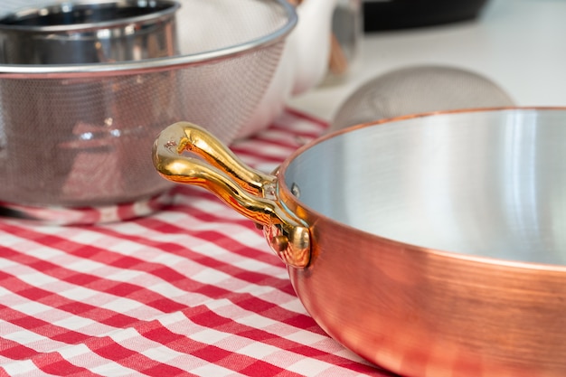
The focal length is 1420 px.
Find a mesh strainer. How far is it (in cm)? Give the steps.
Position in the image: (419, 94)
Edge pixels: (340, 107), (497, 85)
Span in the image = √((497 - 340)² + (107 - 85)²) = 159 px
True span ≈ 11.7 cm
Distance from the camera = focal length · true span / span in the image = 1420 · 11.7 / 159 = 104.5 cm
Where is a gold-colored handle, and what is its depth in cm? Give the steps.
Position in the image: (232, 185)
Edge pixels: (162, 131), (308, 249)
Span in the image = √((308 - 162)² + (249 - 131)²) = 188 px
True span ≈ 9.1 cm
Distance from the camera = focal length · true span / span in the image = 1420 · 9.1 / 188 = 68.7 cm
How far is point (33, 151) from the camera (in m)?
0.875
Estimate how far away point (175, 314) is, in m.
0.764
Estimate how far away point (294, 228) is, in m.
0.673
